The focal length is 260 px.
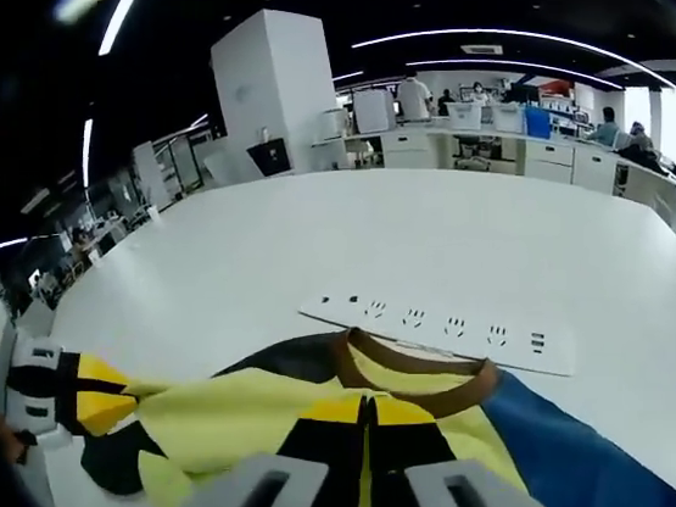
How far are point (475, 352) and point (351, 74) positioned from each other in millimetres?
6637

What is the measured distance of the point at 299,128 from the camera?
2412 mm

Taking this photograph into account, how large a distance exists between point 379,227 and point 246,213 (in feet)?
1.42

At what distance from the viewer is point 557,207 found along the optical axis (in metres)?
0.38

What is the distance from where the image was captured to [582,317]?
0.17 meters

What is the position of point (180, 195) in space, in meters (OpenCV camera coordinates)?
(-3.671, -1.404, 5.079)

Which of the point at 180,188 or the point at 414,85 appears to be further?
the point at 180,188

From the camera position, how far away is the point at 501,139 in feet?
10.62

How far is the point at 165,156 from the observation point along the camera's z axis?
4.56 m

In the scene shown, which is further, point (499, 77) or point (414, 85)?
point (499, 77)

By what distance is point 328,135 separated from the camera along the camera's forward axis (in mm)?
2230

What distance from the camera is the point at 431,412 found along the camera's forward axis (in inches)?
5.67

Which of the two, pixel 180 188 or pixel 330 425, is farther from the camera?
pixel 180 188

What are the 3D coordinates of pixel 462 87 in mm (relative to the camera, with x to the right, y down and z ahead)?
(2633, -3835, 4391)

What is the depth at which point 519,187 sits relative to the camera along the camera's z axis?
494 mm

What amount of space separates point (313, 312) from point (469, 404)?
190 mm

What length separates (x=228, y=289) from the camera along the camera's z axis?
369 mm

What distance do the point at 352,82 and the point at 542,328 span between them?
6583 millimetres

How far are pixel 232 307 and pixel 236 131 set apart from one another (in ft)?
9.52

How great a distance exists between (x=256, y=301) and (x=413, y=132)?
192.9 cm

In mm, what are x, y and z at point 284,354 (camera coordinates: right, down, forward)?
(-53, 94, 228)

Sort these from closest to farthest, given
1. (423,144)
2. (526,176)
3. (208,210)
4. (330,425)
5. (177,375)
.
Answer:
(330,425), (177,375), (208,210), (526,176), (423,144)

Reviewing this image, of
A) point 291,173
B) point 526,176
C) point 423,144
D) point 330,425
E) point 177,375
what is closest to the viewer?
point 330,425
